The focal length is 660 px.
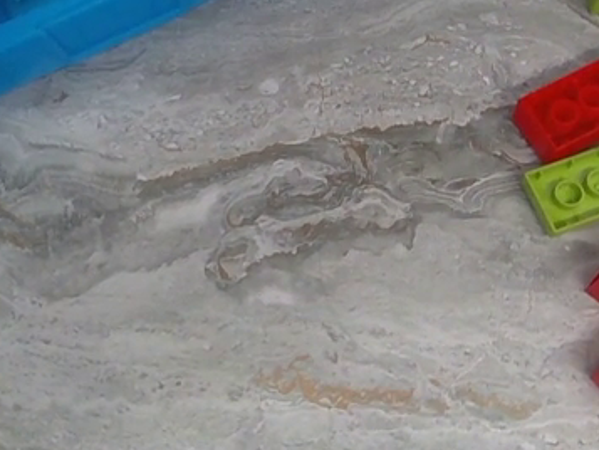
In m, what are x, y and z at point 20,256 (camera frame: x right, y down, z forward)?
(-0.145, 0.016, 0.341)

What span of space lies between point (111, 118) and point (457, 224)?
0.637 feet

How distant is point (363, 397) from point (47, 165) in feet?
0.678

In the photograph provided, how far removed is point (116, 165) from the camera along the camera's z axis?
0.351 metres

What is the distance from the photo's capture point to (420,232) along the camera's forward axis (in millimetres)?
321

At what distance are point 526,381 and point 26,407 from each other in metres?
0.231

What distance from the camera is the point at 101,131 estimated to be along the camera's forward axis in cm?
35.9

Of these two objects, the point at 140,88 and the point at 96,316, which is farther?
the point at 140,88

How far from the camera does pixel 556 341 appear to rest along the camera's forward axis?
0.976 ft

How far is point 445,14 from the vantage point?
358 mm

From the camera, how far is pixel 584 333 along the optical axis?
11.70 inches

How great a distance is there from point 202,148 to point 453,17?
15.5cm

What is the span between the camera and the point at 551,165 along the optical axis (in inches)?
12.13

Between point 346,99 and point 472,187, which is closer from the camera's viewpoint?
point 472,187

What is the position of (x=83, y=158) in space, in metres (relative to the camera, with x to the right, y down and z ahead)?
(-0.118, -0.036, 0.355)

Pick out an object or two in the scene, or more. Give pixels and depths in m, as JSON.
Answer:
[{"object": "red lego", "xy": [594, 101], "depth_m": 0.317}]

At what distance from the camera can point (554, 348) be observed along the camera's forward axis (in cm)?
29.7

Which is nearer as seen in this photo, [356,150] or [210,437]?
[210,437]
